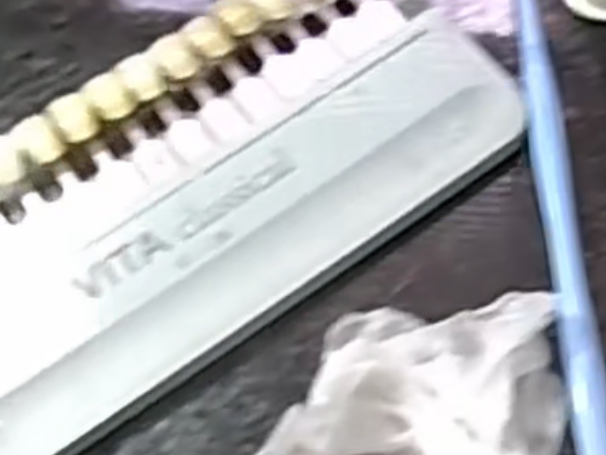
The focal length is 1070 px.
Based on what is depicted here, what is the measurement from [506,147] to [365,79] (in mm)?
35

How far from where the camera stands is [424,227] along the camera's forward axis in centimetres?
22.3

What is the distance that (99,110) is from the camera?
23.6cm

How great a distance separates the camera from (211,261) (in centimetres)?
21.8

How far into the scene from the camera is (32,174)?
23.1cm

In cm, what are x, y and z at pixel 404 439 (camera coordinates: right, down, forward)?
(1.9, 4.0, 19.7)

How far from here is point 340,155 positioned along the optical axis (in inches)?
8.85

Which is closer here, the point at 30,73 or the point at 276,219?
the point at 276,219

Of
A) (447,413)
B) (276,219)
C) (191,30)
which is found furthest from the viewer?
(191,30)

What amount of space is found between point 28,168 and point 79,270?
0.026 meters

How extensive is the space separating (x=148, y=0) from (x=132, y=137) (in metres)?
0.044

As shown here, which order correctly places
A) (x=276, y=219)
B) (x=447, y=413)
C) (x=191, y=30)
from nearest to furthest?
(x=447, y=413)
(x=276, y=219)
(x=191, y=30)

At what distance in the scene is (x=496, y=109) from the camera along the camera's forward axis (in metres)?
0.225

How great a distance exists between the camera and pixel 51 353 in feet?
0.703

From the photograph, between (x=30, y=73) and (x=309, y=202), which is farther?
(x=30, y=73)

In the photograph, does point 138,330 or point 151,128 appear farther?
point 151,128

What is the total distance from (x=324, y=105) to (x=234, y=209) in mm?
31

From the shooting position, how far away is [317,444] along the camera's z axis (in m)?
0.189

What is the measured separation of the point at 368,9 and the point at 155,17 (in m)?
0.052

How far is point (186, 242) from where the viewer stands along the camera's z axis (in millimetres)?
220

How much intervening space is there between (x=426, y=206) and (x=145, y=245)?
2.27 inches

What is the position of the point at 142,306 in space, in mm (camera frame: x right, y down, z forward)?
(-31, 16, 215)

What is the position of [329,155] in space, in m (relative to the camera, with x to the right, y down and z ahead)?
(0.006, -0.015, 0.225)
